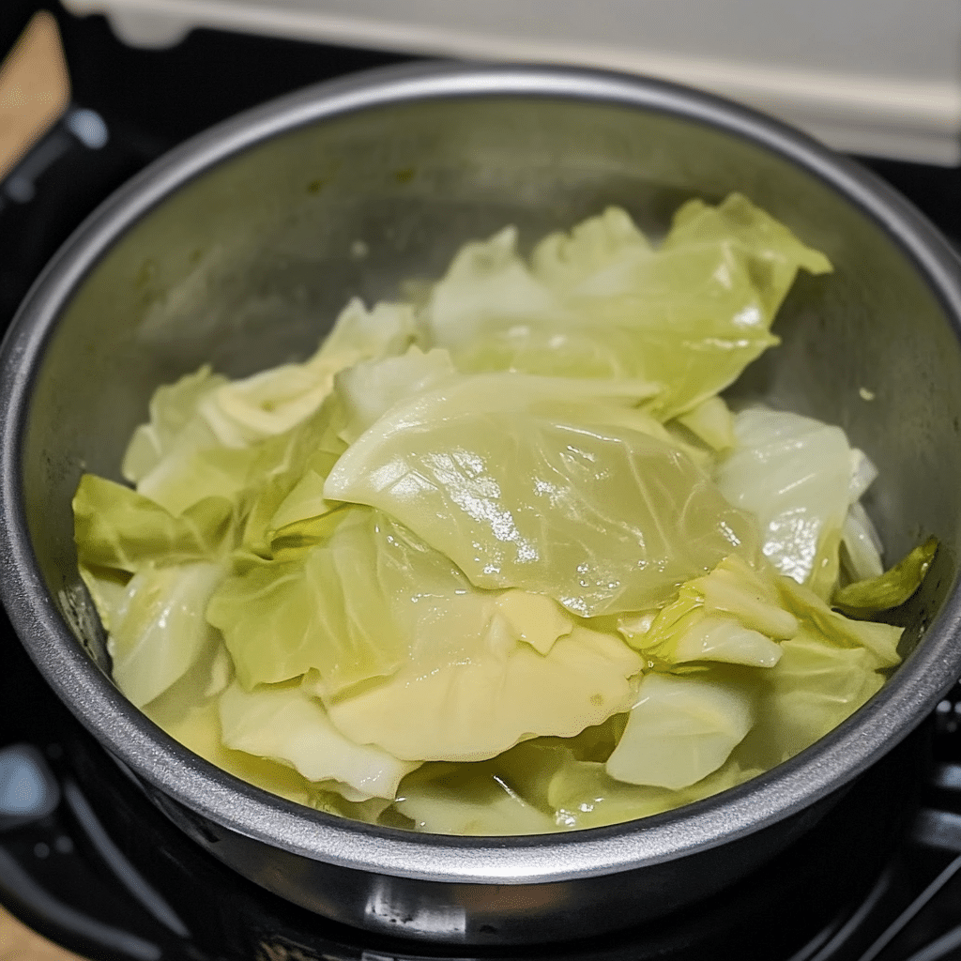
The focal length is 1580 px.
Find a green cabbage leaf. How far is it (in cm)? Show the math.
Position in the image: (547, 489)
Endpoints: (355, 443), (755, 539)
Size in pixels = √((755 − 355)² + (539 − 443)²) = 411 px
True size ≈ 8.5 cm
Depth = focal length × true size ÷ size in pixels = 1580 × 8.5 ÷ 411 = 32.7 cm
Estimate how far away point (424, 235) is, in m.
0.424
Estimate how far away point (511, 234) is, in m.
0.419
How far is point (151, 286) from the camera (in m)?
0.383
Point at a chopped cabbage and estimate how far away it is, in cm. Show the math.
Position in the image: (507, 541)
Endpoints: (97, 610), (876, 472)
Size in pixels = √((876 − 97)² + (610 − 472)²) = 791 px
True size ≈ 16.5 cm
Depth = focal length × true size ÷ size in pixels = 1580 × 16.5 ÷ 791 = 33.0 cm
